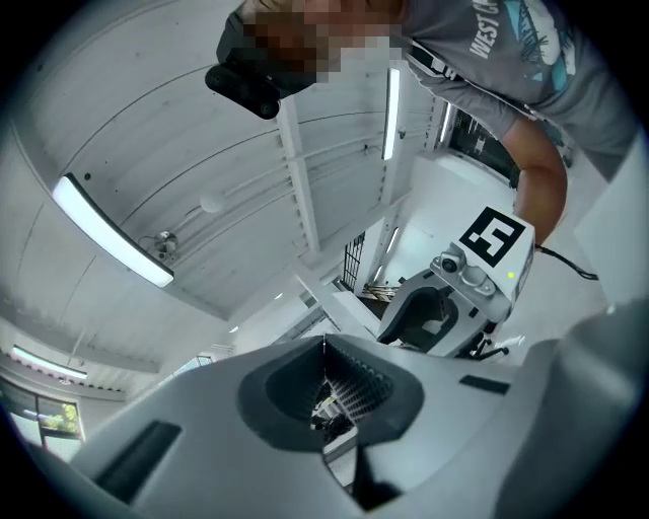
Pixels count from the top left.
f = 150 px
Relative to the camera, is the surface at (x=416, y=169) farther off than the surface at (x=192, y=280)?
yes

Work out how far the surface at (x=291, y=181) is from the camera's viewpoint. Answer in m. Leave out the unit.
1.80

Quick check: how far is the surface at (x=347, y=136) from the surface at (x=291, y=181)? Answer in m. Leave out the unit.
1.03

